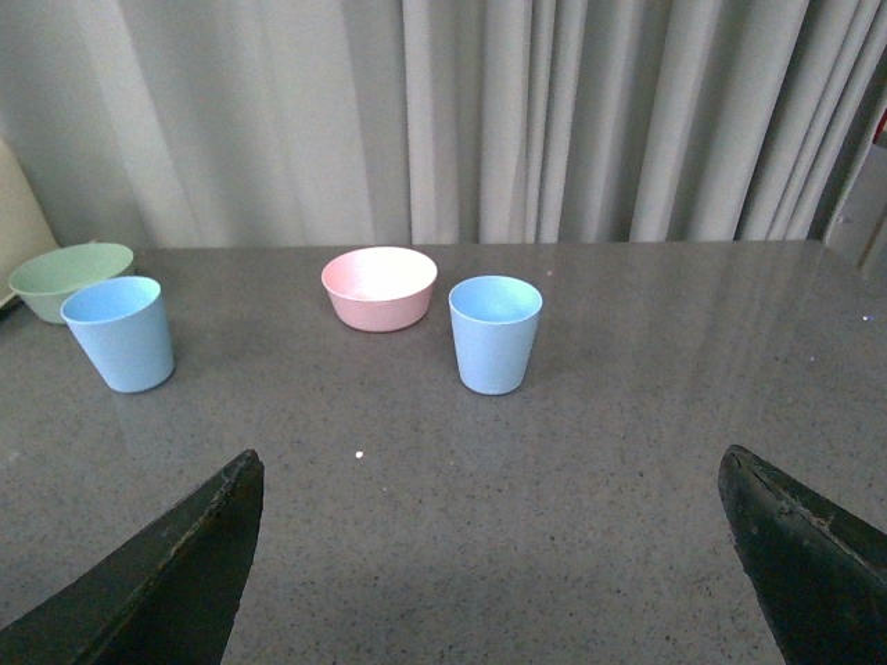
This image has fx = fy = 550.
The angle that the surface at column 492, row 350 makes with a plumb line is 9°.
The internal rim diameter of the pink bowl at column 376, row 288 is 11.7 centimeters.
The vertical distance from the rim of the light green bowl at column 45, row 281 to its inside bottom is 2.6 centimeters.
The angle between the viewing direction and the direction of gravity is 57°.
